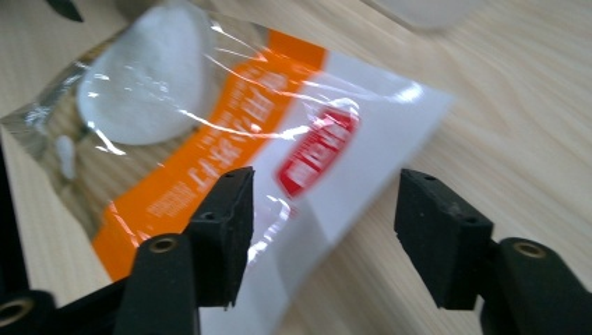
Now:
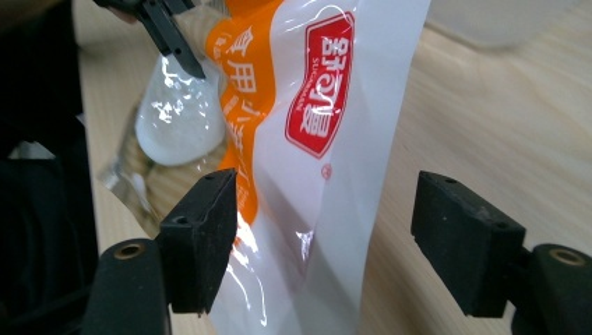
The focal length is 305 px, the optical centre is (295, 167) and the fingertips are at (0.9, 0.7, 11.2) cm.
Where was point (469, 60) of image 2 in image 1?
[406, 40]
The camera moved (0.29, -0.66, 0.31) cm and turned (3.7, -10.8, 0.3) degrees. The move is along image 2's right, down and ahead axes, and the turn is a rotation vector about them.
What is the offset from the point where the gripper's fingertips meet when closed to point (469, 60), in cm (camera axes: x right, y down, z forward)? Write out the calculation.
In image 1: (406, 40)
Lens distortion: small
Corrected for the turn = (406, 40) rotated by (-3.7, 10.8, -0.3) degrees = (472, 51)
Parallax in y = 51 - 60 = -9 px, too small to triangulate
Estimated depth ≈ 17.3 cm
Right of the camera = (x - centre x) · depth / focal length = (469 - 295) · 17.3 / 305 = 9.9 cm
Down from the camera = (y - centre y) · depth / focal length = (60 - 167) · 17.3 / 305 = -6.1 cm
Offset = (right, down, depth) - fingertips = (9.9, -6.1, 17.3) - (0.9, 0.7, 11.2) = (9.0, -6.8, 6.1) cm
Would the fingertips close on that exact spot? no
